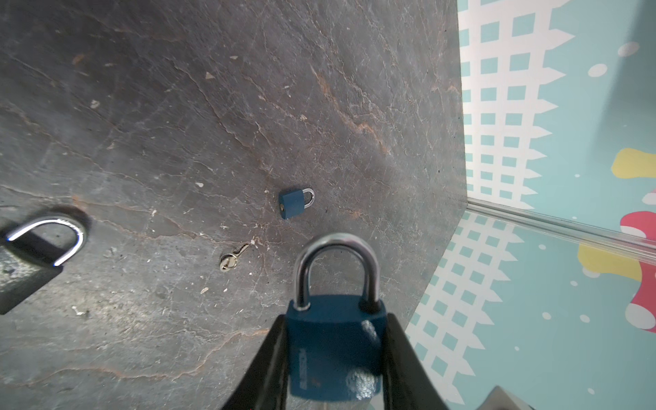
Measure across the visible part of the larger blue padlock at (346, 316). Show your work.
Actual size ≈ 3.6 cm
Endpoints: (286, 319), (385, 315)
Size in pixels = √((385 − 286)² + (319 − 315)²) = 99 px
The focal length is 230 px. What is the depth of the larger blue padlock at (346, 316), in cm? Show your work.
Distance from the camera = focal length × actual size ÷ size in pixels = 230 × 3.6 ÷ 99 = 8.4 cm
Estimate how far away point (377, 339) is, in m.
0.082
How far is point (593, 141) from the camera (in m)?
0.454
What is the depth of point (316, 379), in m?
0.086
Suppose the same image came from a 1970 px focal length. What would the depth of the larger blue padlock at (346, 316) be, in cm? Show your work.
Distance from the camera = focal length × actual size ÷ size in pixels = 1970 × 3.6 ÷ 99 = 71.6 cm
